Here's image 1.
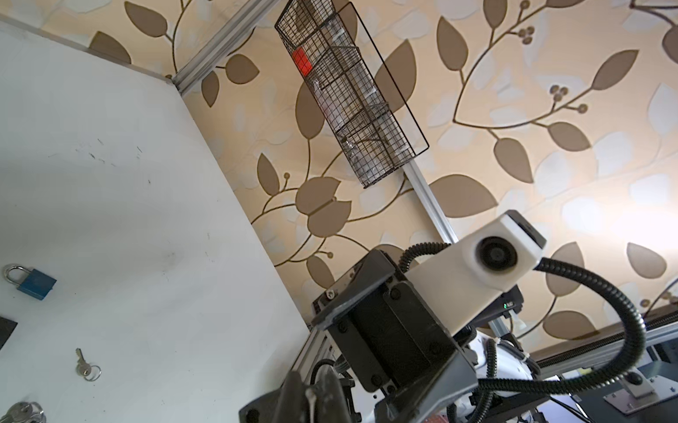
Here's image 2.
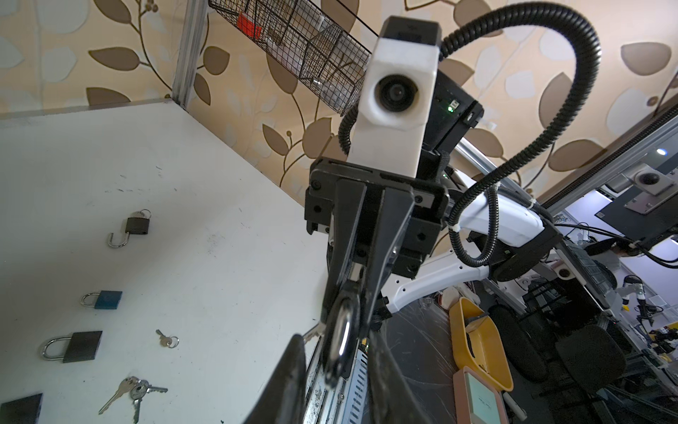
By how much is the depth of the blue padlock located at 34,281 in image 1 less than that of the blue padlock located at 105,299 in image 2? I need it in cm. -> 6.0cm.
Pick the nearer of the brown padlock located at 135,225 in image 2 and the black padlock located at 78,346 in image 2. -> The black padlock.
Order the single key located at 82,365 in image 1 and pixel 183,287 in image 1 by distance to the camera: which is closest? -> The single key located at 82,365 in image 1.
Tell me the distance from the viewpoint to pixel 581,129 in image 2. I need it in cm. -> 52.6cm.
